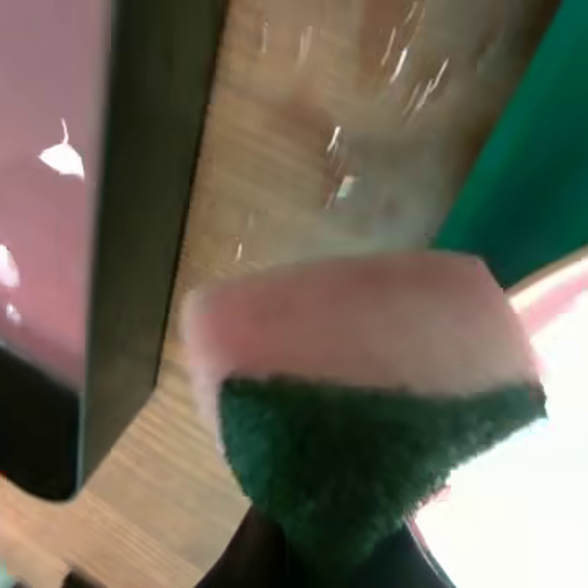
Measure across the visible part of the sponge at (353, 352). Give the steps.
Real size ~ 3.9 cm
Edges: (309, 263), (425, 497)
Size in pixels = sqrt((425 - 309)**2 + (497 - 263)**2) = 261 px
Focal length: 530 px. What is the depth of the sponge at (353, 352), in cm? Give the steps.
Distance from the camera = focal length * real size / size in pixels = 530 * 3.9 / 261 = 7.9 cm
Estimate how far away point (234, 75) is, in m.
0.13
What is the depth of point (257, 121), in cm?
13.0
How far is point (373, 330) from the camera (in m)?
0.08
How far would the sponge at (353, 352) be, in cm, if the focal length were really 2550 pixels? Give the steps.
Distance from the camera = focal length * real size / size in pixels = 2550 * 3.9 / 261 = 38.1 cm
